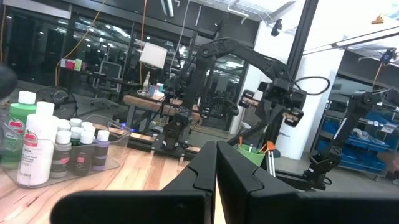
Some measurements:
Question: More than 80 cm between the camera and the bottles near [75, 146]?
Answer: Nope

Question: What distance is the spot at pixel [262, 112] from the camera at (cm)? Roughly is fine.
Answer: 58 cm

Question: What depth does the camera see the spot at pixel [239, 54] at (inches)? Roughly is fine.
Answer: 26 in

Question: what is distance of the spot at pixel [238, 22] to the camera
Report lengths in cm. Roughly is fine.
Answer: 407 cm

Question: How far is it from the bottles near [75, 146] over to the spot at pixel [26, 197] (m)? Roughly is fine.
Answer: 0.12 m

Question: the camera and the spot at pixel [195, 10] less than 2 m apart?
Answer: Nope

